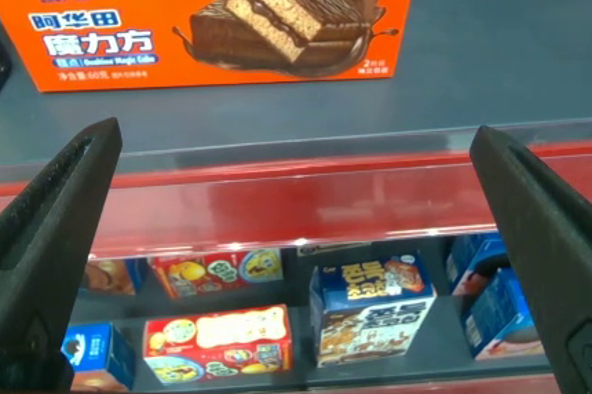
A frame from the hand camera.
<question>How long is the orange cake box at x=227, y=343 please, in m? Round it.</question>
<answer>about 0.14 m</answer>
<question>Report the depth value at the orange cake box at x=227, y=343. Report lengths in m. Round it.</question>
<answer>about 0.42 m</answer>
